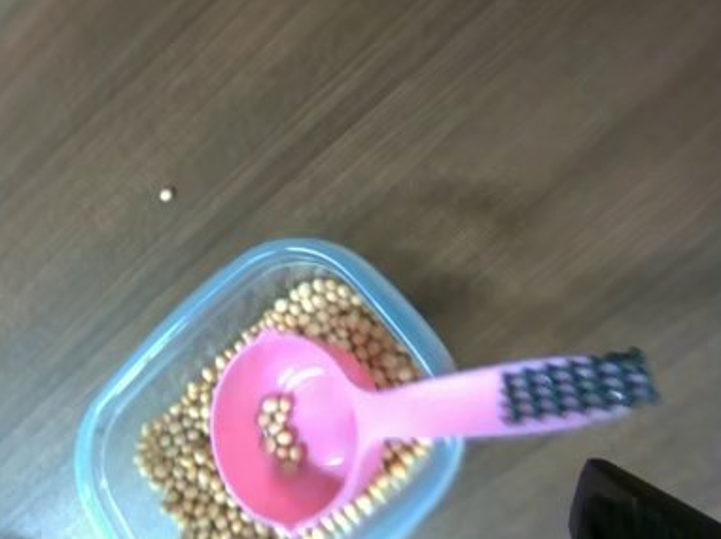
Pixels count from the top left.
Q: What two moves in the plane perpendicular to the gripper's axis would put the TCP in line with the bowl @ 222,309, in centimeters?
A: 2.4cm to the left; 5.3cm down
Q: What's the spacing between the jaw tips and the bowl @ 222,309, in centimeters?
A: approx. 16.3cm
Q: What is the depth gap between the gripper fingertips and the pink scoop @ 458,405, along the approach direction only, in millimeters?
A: approx. 89mm
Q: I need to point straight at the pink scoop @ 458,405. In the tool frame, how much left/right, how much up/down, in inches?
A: 2.3in to the right; 2.1in down
